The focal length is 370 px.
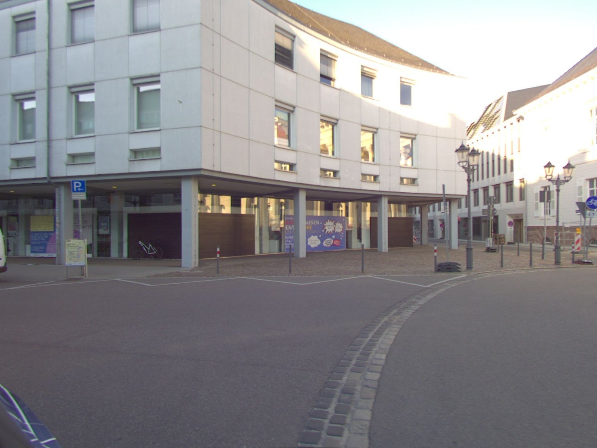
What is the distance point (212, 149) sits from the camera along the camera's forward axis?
14519 millimetres

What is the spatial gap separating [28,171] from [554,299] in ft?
64.5

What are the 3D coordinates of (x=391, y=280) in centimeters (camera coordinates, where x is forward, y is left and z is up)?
(1072, -271, -161)

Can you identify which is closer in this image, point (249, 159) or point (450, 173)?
point (249, 159)

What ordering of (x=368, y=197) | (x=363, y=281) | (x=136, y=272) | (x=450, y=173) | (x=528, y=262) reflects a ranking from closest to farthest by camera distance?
(x=363, y=281)
(x=136, y=272)
(x=528, y=262)
(x=368, y=197)
(x=450, y=173)

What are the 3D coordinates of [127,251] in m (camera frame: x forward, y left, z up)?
(18.60, 8.33, -1.33)

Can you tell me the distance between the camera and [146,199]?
23319mm

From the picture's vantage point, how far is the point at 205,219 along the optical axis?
59.7 ft

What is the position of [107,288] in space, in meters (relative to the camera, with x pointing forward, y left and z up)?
(9.97, 4.99, -1.64)

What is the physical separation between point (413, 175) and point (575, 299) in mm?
17047

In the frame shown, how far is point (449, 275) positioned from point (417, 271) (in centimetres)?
202

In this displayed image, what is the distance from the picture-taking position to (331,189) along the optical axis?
2029cm

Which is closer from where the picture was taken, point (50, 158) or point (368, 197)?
point (50, 158)

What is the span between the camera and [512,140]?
38859 mm

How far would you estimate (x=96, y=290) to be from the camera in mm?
9651

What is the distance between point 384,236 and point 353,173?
4669 millimetres

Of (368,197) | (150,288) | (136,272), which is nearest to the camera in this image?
(150,288)

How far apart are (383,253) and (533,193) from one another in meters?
21.4

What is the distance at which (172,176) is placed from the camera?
1455cm

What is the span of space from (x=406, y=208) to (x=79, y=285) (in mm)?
22216

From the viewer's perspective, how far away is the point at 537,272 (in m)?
13.0

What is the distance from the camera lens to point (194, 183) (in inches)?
583

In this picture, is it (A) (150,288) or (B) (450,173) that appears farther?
(B) (450,173)
